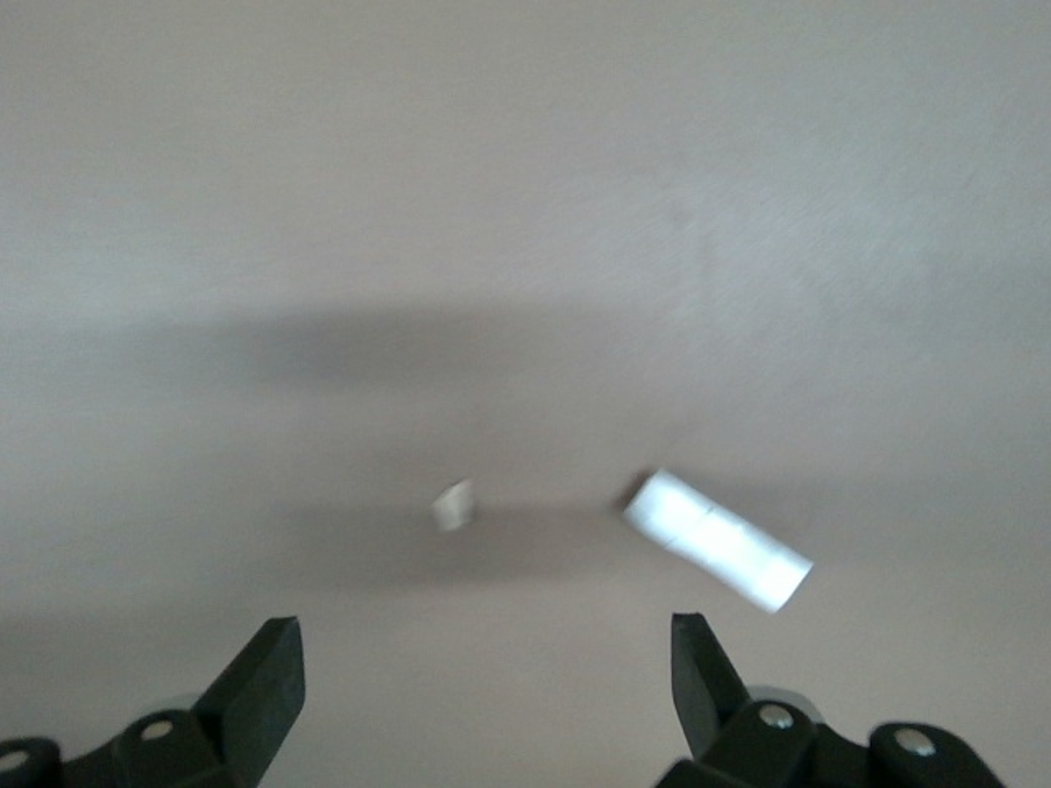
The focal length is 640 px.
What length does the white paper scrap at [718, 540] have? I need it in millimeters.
~70 millimeters.

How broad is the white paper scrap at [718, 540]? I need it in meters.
~0.024 meters.

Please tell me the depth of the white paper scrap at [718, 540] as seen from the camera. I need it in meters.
~0.239 meters.

